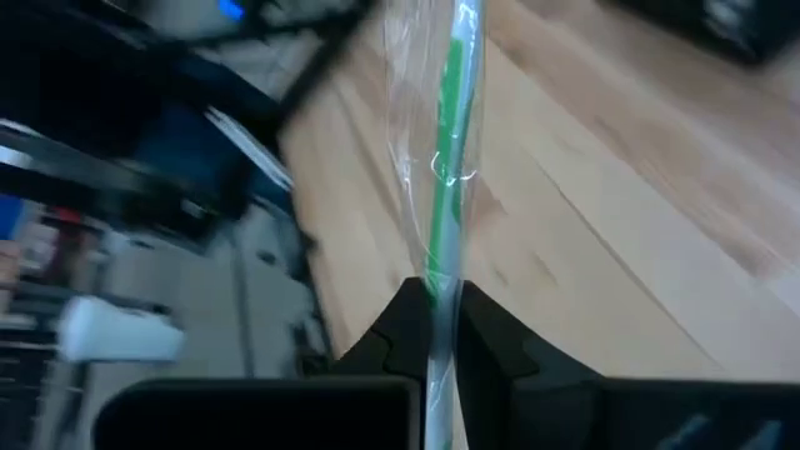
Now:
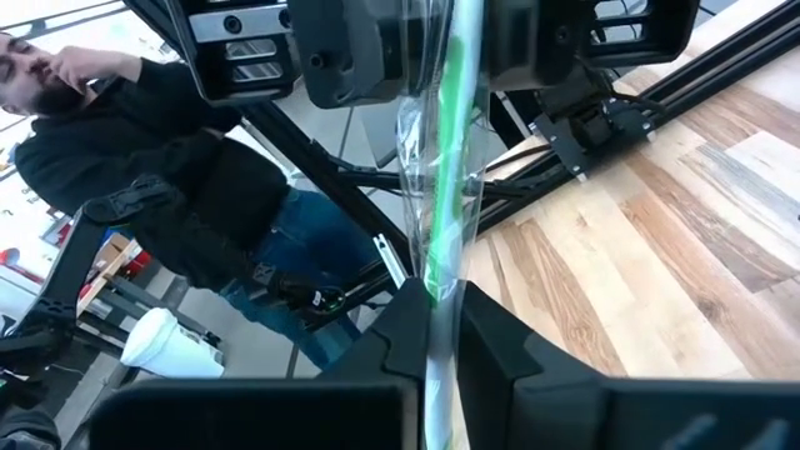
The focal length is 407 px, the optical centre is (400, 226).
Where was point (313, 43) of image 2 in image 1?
moved
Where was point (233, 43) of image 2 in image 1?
out of view
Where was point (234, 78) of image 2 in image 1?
moved
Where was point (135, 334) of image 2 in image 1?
[69, 331]
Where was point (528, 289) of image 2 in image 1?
[371, 112]
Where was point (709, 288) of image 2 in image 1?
[515, 35]
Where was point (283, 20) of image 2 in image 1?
moved
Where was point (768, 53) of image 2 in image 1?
out of view
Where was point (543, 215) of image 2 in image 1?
[374, 35]
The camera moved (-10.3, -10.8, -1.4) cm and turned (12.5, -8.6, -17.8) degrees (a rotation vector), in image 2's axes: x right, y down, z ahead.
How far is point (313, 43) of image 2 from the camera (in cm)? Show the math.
Same point in image 1: it moved, so can't triangulate
Depth by eye ≈ 13.4 cm
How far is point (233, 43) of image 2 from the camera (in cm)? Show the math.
Same point in image 1: out of view, so can't triangulate
Depth by eye ≈ 15.1 cm
